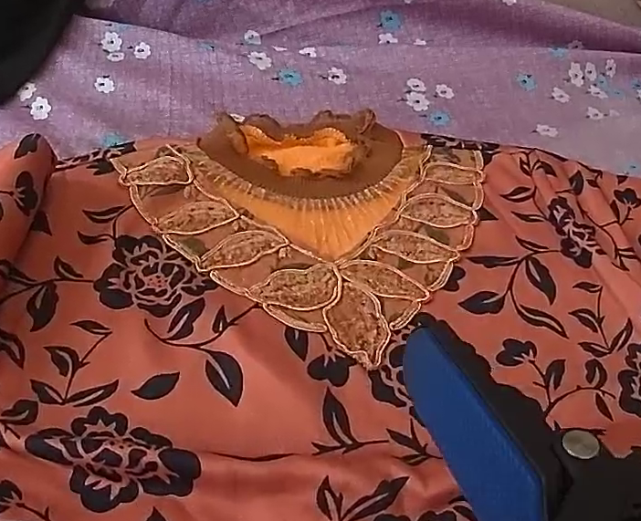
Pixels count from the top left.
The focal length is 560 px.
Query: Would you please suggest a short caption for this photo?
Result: Garment with ornate collar beside a gripper
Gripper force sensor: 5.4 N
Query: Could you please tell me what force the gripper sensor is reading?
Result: 5.4 N
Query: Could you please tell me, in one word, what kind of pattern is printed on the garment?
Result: Floral
Query: Let me check the distance from pixel 578,307 to the purple bedspread @ 257,30. [centimetres] Leave out the unit.
Result: 42.8
Query: Where along the depth axis is pixel 6,349, counting from the camera (centimetres)? Leave out the unit.
Result: 27.0
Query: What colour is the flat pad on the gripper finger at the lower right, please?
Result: The pad on the gripper finger is blue.
